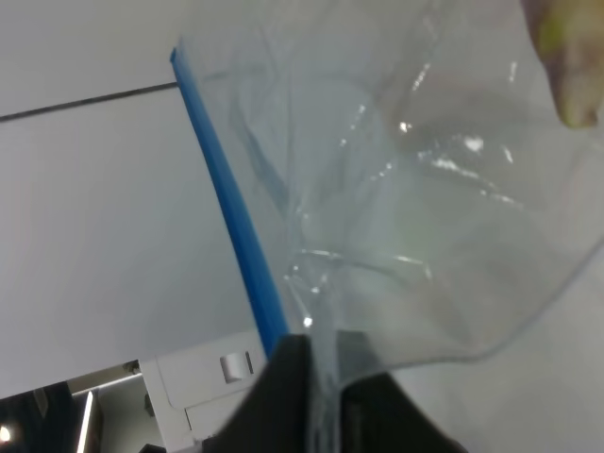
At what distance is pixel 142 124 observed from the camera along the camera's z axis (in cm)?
64.8

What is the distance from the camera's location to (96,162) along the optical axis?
2.149ft

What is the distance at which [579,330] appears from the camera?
26.5cm

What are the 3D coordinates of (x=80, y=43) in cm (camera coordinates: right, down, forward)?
(-22.8, -18.7, 59.2)

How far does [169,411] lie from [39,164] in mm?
1007

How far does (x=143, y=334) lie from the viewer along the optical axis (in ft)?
2.654

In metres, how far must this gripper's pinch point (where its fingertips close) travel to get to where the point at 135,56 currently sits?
0.565

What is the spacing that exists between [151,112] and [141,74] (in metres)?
0.043

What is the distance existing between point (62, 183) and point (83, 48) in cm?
15.4

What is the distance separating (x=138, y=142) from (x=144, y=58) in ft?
0.306

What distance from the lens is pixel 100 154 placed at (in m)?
0.652

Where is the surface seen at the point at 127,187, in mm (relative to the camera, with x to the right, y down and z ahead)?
(-207, -47, 680)

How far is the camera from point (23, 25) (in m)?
0.569

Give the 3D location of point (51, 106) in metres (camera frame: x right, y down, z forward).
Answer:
(-0.267, -0.128, 0.614)

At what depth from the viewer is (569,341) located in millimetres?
273

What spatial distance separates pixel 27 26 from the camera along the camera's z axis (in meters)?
0.571

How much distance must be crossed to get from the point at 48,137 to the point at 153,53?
14.6 cm

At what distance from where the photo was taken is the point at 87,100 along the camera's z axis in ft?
2.045

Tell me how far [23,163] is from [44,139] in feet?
0.120

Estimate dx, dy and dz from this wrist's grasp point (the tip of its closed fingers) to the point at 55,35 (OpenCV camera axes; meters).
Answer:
(-0.252, -0.222, 0.462)
